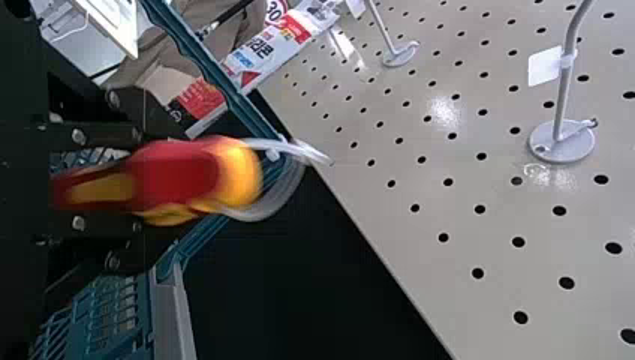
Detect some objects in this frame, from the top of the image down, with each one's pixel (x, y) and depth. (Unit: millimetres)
metal display hook: [396, 57], 336 mm
metal display hook: [560, 140], 206 mm

